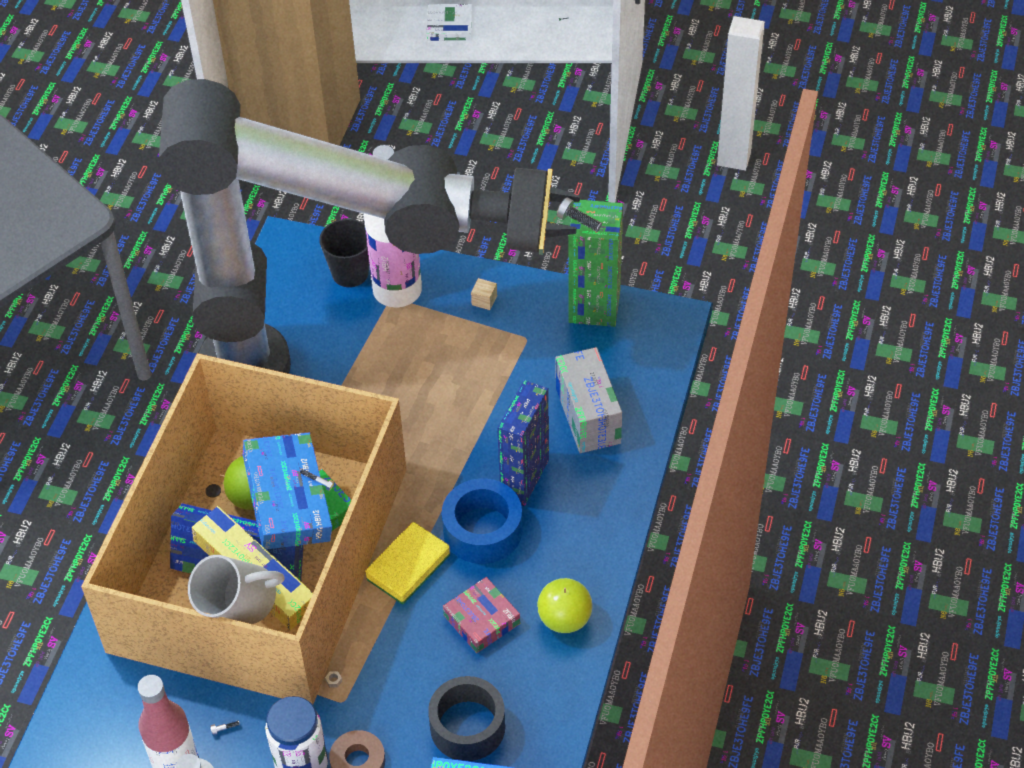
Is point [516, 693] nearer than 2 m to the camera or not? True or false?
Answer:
false
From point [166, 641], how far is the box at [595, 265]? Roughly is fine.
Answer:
That's roughly 0.8 m.
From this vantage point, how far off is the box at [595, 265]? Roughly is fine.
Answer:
Somewhere near 2.9 m.
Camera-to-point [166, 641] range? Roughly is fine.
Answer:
Maybe 2.6 m.
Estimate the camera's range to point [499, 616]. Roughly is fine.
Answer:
I'd estimate 2.7 m.
